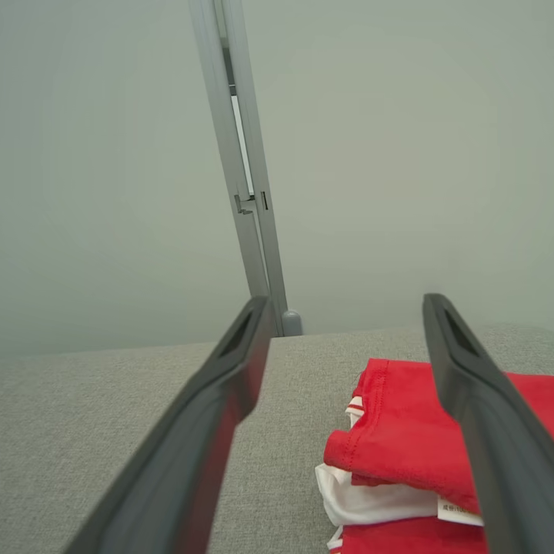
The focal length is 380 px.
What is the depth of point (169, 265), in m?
0.618
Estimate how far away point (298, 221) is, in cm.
60.6
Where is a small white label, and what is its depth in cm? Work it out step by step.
Position in the image: (452, 512)
Edge pixels: (438, 507), (475, 525)
Size in the image = sqrt((475 - 438)**2 + (525 - 507)**2) = 41 px
Actual size ~ 2.1 cm
Depth = focal length * actual size / size in the image = 380 * 2.1 / 41 = 19.5 cm
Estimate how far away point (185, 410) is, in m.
0.072
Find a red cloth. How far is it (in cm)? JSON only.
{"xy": [401, 447], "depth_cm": 21.6}
